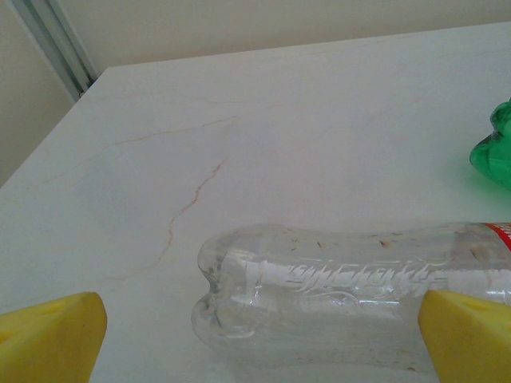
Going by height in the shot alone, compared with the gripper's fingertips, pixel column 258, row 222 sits higher.
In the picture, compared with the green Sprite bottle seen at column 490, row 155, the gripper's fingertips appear lower.
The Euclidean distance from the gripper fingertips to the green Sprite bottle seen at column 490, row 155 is 174 mm.
